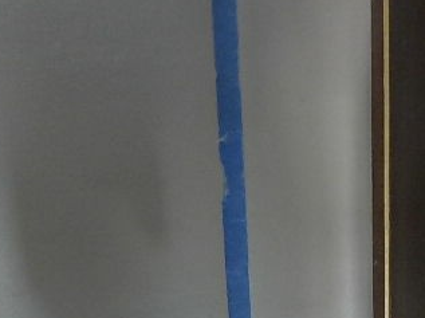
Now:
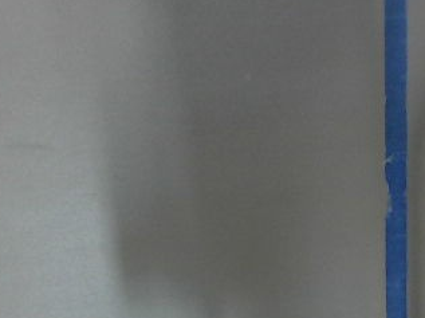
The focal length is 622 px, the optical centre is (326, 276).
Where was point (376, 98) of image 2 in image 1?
[205, 73]
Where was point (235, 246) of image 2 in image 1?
[50, 233]
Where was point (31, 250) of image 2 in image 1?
out of view
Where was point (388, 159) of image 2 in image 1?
[222, 137]
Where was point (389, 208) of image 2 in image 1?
[226, 191]
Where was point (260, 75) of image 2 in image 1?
[72, 43]
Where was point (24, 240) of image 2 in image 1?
out of view
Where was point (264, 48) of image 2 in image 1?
[75, 13]
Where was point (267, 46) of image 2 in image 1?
[78, 11]
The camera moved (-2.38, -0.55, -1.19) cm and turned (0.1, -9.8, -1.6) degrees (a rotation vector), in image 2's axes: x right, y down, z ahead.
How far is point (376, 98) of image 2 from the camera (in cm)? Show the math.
Match in image 1: (205, 73)
Lens distortion: small
Corrected for the turn = (205, 73) rotated by (-0.1, 9.8, 1.6) degrees = (318, 76)
Disparity in x = 318 - 376 = -58 px
Pixels from centre = 318 - 326 = -8 px
Depth = (focal length × move right - pixels from centre × move ahead) / disparity = (622 × (-2.38) - (-8) × (-1.19)) / (-58) = (-1480.36 - 9.52) / (-58) = -1489.88 / (-58) = 25.7 cm
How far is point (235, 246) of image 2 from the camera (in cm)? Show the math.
Match in image 1: (50, 233)
Lens distortion: small
Corrected for the turn = (50, 233) rotated by (-0.1, 9.8, 1.6) degrees = (171, 231)
Disparity in x = 171 - 235 = -64 px
Pixels from centre = 171 - 326 = -155 px
Depth = (focal length × move right - pixels from centre × move ahead) / disparity = (622 × (-2.38) - (-155) × (-1.19)) / (-64) = (-1480.36 - 184.45) / (-64) = -1664.81 / (-64) = 26.0 cm
